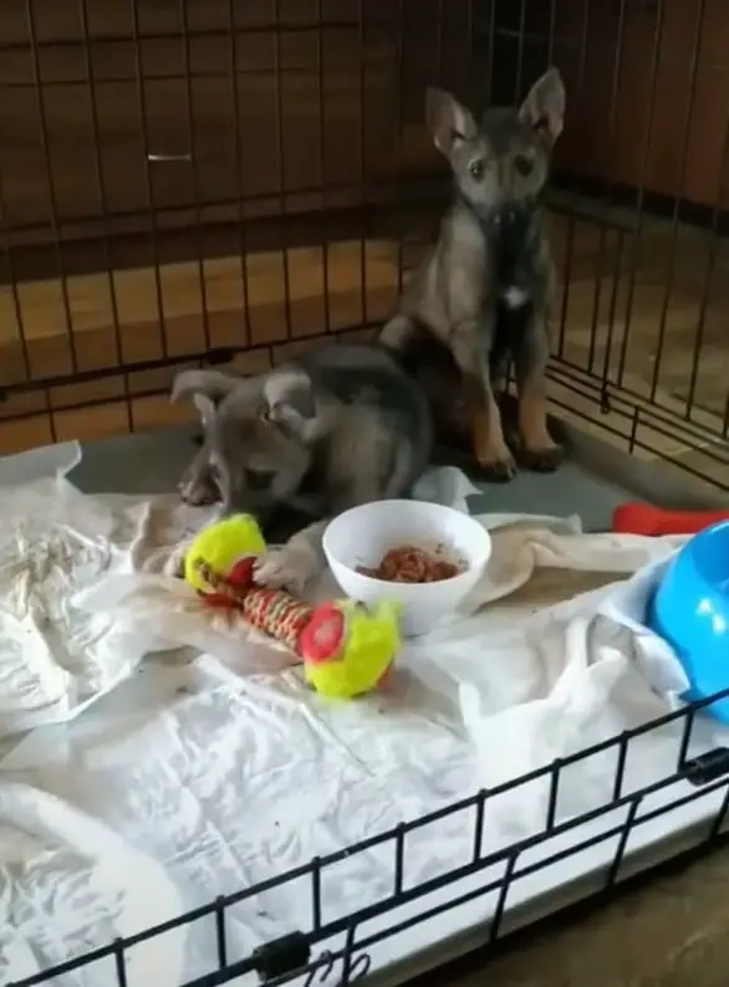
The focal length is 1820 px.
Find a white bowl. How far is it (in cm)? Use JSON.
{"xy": [401, 531], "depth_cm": 142.8}
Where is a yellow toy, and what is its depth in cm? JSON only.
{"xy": [301, 627], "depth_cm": 131.5}
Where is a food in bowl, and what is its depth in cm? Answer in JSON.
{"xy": [413, 566], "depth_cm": 137.0}
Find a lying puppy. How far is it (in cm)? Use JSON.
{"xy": [306, 445], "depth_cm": 148.0}
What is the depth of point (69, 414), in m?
1.751
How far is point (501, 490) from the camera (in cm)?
158.1
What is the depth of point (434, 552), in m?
1.411
